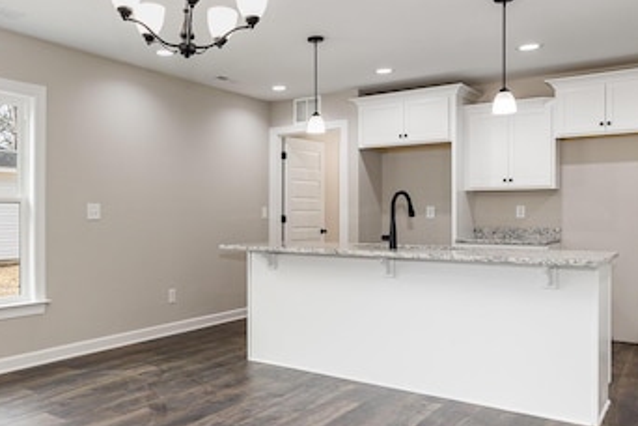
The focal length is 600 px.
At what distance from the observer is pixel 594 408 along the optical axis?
11.7ft

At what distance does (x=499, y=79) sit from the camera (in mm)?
6369

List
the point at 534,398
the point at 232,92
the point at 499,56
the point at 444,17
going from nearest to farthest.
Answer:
the point at 534,398 < the point at 444,17 < the point at 499,56 < the point at 232,92

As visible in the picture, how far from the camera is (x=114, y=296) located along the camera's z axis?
5069 mm

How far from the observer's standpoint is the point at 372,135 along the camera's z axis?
6425 millimetres

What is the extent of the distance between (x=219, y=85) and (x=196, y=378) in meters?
3.26

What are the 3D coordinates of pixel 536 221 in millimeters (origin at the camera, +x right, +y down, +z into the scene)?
(2043, 95, 6232)

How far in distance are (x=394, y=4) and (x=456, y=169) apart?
7.65 ft

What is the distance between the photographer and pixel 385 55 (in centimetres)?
536

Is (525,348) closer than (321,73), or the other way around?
(525,348)

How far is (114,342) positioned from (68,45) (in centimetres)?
254

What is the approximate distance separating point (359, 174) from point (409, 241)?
937 mm

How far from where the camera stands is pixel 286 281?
181 inches

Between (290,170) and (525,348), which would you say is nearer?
(525,348)

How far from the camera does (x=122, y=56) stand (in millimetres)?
5018

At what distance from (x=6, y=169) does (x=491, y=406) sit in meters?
3.78

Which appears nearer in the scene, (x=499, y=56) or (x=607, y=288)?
(x=607, y=288)

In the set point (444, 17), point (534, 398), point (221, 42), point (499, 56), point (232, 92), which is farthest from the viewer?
point (232, 92)

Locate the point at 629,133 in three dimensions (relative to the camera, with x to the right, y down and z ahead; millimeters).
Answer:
(2599, -664, 5707)

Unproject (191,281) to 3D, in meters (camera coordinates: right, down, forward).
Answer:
(-1.32, 0.70, 5.98)

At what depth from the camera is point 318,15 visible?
425cm

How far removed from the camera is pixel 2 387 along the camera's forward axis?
3.73 m

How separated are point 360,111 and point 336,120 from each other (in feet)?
1.25
